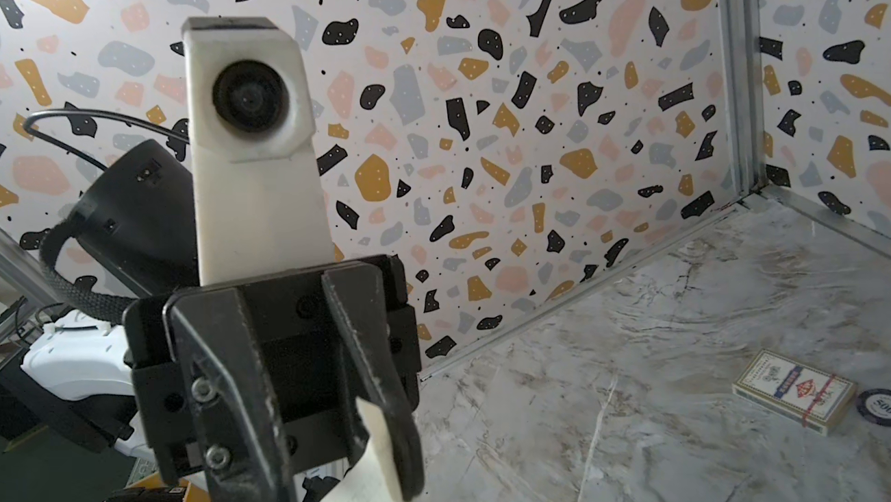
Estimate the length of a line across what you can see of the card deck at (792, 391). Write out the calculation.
Actual span ≈ 5.9 cm
Edges: (782, 415), (805, 366)
Span in the image = sqrt((805 - 782)^2 + (415 - 366)^2) = 54 px
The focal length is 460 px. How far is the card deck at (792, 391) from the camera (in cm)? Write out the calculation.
Distance = focal length * actual span / span in the image = 460 * 5.9 / 54 = 50.3 cm
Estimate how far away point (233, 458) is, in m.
0.142
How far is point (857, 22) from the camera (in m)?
0.503
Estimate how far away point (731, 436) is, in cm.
50.1
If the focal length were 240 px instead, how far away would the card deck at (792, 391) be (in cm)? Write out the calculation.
Distance = focal length * actual span / span in the image = 240 * 5.9 / 54 = 26.2 cm
